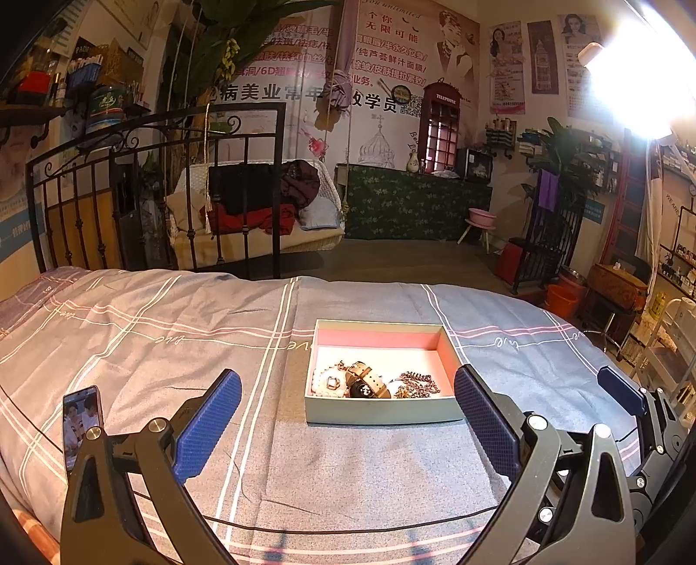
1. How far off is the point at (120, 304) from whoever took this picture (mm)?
Maybe 426 millimetres.
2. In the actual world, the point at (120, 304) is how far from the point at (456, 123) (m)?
Roughly 3.695 metres in a straight line.
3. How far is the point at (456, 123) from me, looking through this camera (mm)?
About 2712 millimetres from the camera.
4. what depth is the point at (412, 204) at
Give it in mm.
About 2660 millimetres.
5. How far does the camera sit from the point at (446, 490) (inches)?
About 7.9 inches from the camera.
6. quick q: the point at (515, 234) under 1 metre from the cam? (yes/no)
No.
